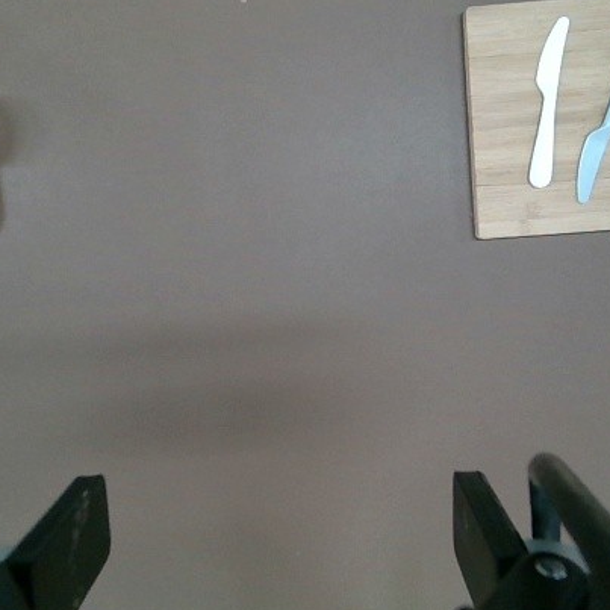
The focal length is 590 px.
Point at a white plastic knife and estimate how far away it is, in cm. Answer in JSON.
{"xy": [551, 58], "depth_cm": 59.4}
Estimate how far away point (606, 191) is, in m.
0.606
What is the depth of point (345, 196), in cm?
62.8
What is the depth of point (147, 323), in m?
0.645
